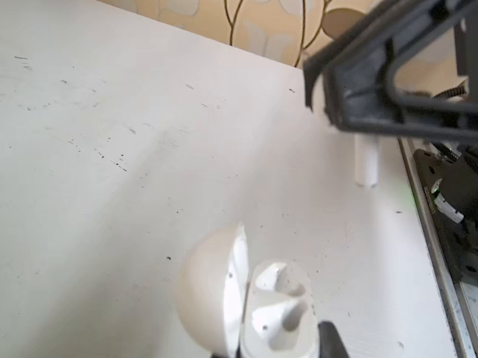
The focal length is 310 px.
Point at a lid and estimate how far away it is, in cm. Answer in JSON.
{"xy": [213, 281], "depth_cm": 8.1}
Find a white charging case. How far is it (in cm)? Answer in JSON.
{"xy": [252, 315], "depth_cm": 8.1}
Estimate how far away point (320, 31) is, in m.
0.588
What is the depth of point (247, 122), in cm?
40.0
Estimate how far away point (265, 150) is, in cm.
36.6
